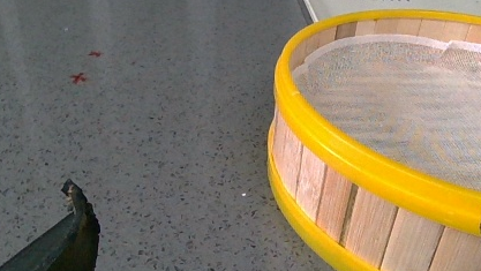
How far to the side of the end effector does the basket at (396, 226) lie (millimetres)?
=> 51 millimetres to the right.
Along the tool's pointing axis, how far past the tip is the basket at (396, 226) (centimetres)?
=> 6.0 centimetres.
